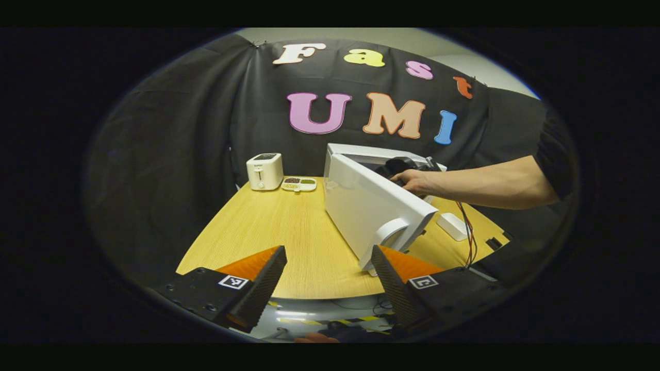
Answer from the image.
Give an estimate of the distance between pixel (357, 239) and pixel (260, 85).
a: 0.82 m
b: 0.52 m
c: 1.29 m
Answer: a
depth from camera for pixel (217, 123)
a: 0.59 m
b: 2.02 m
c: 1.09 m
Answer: a
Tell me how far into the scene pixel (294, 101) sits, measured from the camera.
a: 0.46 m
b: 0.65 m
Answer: b
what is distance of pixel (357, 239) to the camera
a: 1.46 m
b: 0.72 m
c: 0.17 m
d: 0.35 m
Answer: d
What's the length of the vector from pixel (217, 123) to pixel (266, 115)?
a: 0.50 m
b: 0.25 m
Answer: b
